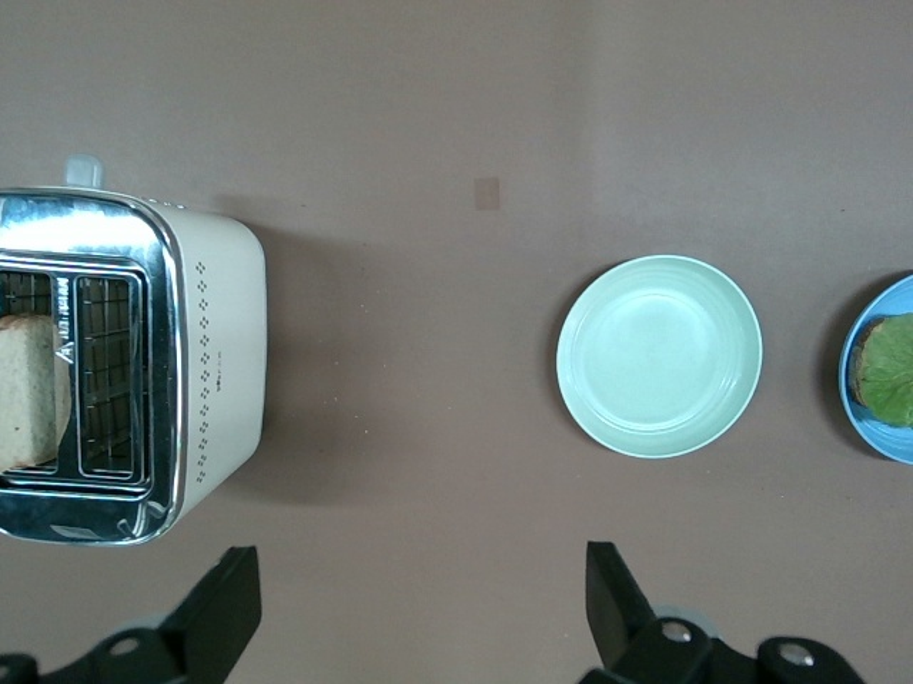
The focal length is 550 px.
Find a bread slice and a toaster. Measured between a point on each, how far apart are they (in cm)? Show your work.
Bread slice: pixel (36, 399), depth ≈ 37.1 cm
Toaster: pixel (150, 288), depth ≈ 36.1 cm
Gap in the image plane ≈ 11.2 cm
Depth gap = 37.1 - 36.1 = 1.0 cm
Total distance = √(gap in the image plane² + depth gap²) = √(11.2² + 1.0²) = 11.2 cm
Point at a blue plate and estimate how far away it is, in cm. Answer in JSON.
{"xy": [889, 441], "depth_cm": 54.9}
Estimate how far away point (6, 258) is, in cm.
35.8
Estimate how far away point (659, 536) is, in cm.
58.1
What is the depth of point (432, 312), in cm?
54.6
